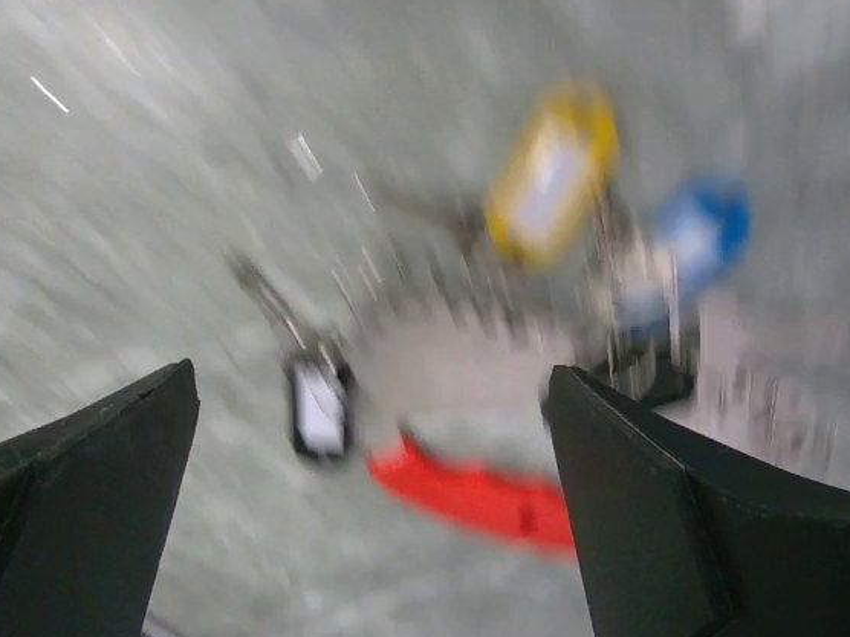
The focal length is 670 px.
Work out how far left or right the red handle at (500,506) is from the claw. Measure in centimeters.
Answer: 4.2 centimeters to the right.
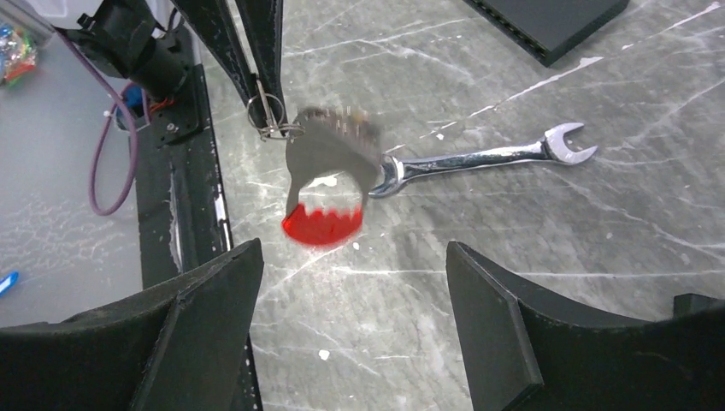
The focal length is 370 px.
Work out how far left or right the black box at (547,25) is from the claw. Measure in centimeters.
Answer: 18.3 centimeters to the right.
